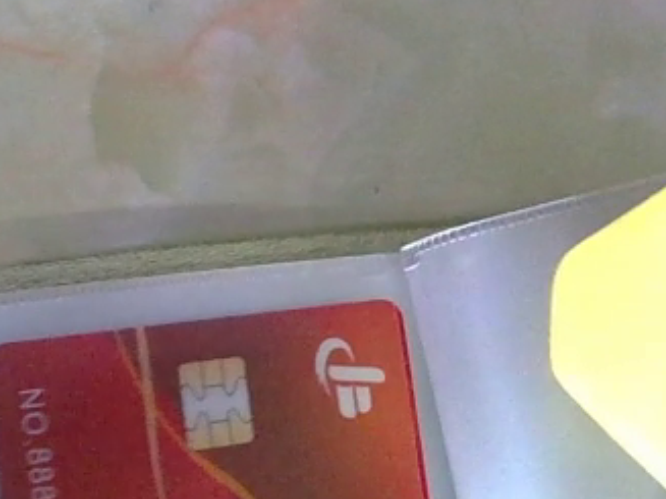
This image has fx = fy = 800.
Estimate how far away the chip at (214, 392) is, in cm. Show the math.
Real span ≈ 1.2 cm
Endpoints: (211, 361), (221, 446)
Span in pixels = √((221 - 211)² + (446 - 361)²) = 86 px
Depth = focal length · real span / span in pixels = 800 · 1.2 / 86 = 11.2 cm
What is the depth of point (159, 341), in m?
0.11
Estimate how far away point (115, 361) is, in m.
0.11
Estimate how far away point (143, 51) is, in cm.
12.0
